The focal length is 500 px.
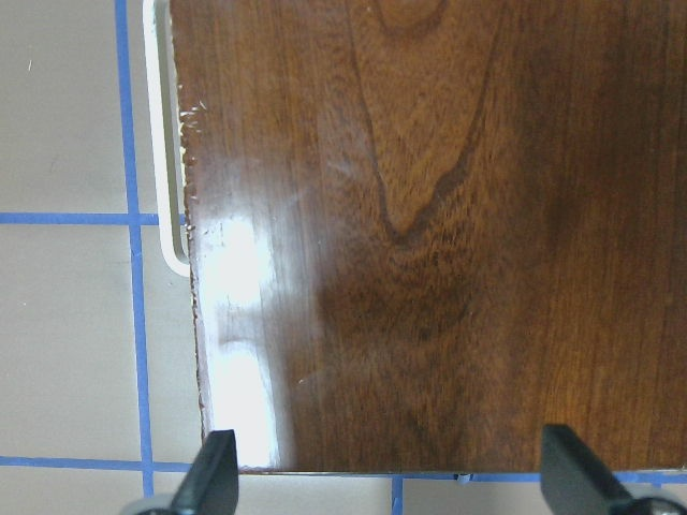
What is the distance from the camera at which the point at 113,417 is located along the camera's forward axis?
0.47 m

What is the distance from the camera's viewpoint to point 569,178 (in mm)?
222

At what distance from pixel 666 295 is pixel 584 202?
0.191ft

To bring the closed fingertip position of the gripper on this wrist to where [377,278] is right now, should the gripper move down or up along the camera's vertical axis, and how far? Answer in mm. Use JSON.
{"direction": "up", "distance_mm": 49}

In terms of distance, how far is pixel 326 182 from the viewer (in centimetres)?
22.6

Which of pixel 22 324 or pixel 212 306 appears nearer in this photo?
pixel 212 306

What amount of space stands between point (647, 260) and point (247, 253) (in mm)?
183

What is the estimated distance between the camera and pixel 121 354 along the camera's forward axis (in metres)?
0.47

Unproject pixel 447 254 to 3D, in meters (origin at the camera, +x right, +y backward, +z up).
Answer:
(0.046, -0.229, 0.002)

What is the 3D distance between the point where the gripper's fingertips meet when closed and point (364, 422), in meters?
0.08

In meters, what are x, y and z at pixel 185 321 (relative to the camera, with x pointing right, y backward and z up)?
(-0.148, -0.457, -0.057)

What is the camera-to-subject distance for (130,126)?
17.12 inches

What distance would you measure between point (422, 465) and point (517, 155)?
0.505ft

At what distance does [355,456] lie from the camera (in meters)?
0.24

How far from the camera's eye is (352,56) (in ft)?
0.71

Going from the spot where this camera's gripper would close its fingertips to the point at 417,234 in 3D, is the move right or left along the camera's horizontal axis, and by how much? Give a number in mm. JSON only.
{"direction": "right", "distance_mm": 20}

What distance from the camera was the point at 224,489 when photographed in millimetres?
132

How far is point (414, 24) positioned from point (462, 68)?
0.03 metres

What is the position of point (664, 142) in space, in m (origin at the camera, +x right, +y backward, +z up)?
(0.140, -0.218, 0.052)

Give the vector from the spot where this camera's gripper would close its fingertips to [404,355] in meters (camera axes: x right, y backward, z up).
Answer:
(0.015, -0.076, 0.012)

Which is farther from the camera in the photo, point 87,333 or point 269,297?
point 87,333

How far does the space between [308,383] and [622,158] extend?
0.18 m

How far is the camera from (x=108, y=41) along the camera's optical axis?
0.43 metres

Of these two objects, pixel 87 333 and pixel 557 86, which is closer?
pixel 557 86

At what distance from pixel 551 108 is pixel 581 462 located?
15.4cm
